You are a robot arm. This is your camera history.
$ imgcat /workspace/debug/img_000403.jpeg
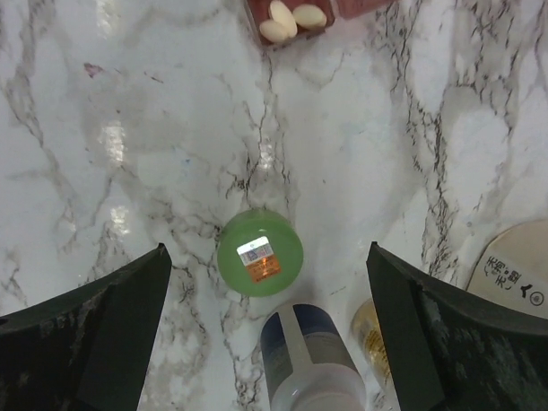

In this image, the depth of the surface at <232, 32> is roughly 7.2 inches.
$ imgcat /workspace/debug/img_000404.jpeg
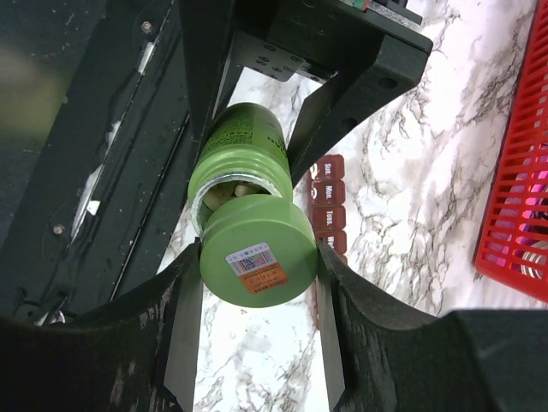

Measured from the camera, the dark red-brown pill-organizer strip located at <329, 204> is 15.0 inches away.
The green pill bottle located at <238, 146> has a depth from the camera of 5.9 inches.
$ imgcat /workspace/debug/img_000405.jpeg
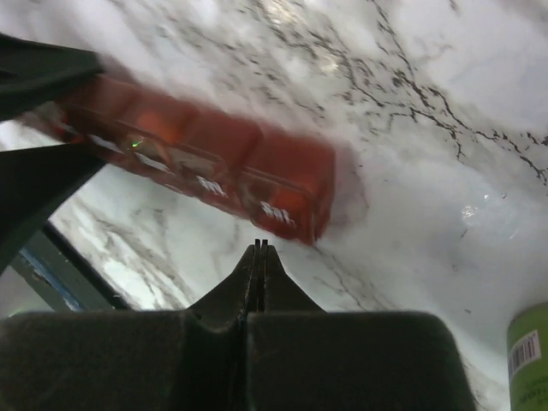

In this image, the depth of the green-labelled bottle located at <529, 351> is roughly 4.2 inches.
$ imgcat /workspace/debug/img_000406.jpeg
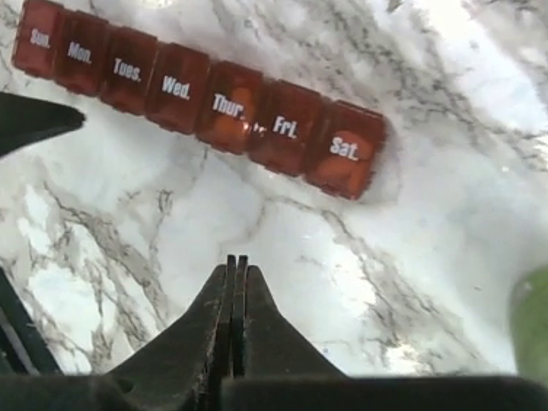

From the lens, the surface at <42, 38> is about 11.5 inches away.
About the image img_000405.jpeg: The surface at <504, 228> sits 4.3 inches from the camera.
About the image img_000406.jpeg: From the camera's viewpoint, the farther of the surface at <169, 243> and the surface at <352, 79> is the surface at <169, 243>.
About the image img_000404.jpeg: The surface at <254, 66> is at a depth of 8.0 inches.
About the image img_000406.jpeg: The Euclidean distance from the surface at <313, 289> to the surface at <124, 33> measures 6.2 inches.
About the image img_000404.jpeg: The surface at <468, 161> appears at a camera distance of 16.9 inches.
